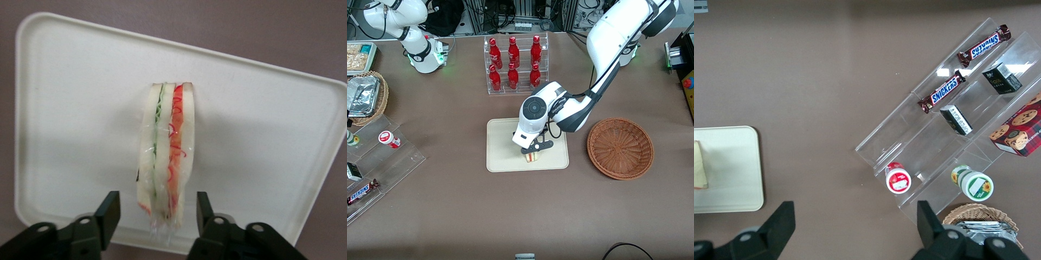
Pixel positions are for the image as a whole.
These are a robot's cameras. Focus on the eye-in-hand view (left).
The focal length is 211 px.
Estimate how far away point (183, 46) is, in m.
0.228
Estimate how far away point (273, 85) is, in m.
0.241
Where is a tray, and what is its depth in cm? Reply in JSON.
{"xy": [82, 108], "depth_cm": 24.7}
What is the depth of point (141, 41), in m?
0.227
